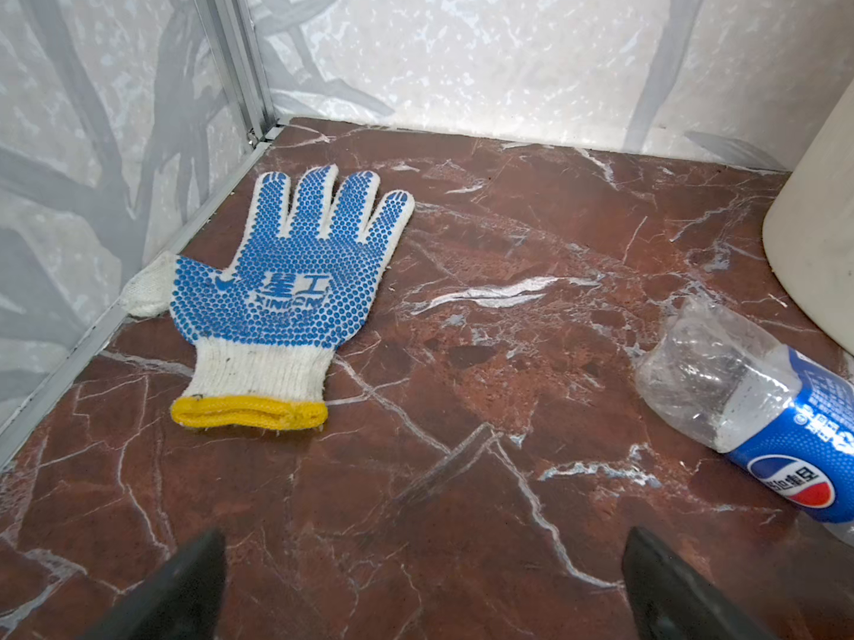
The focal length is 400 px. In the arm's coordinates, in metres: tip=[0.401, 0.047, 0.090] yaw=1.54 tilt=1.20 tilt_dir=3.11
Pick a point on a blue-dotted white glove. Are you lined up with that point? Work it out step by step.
Blue-dotted white glove: pixel (265, 316)
Spot straight below the gripper: (422, 616)
Gap right in the picture ≈ -0.090 m
Gap up in the picture ≈ 0.136 m
Picture right, in the arm's axes = (cos(yaw), sin(yaw)) = (cos(1.54), sin(1.54)) = (0.031, 1.000)
Picture up, in the arm's axes = (-sin(yaw), cos(yaw)) = (-1.000, 0.031)
Move = gap right × picture right + gap up × picture up = -0.090 × (0.031, 1.000) + 0.136 × (-1.000, 0.031) = (-0.139, -0.086) m
Goal = tip + move = (0.401, 0.047) + (-0.139, -0.086) = (0.262, -0.039) m
Distance to move = √((-0.139)² + (-0.086)²) = 0.163 m
Lined up (within 0.02 m)? 0.163 ≥ 0.02, so no
